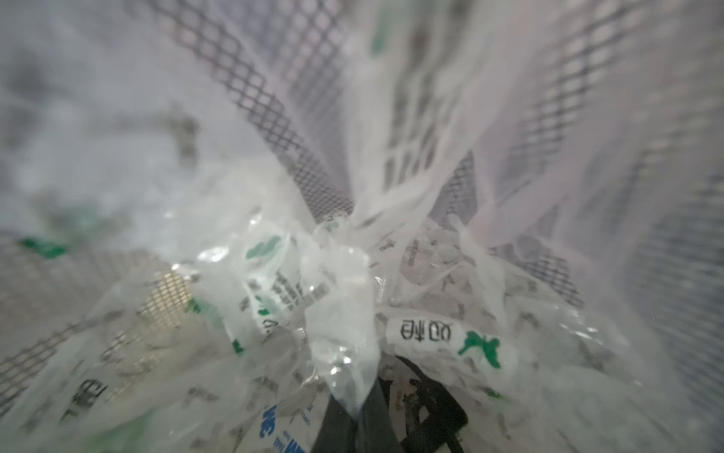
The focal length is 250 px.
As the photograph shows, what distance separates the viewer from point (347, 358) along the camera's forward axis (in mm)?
79

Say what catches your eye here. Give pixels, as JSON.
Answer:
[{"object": "crumpled clear plastic sleeve", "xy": [341, 322]}]

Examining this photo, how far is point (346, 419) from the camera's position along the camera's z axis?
65 millimetres
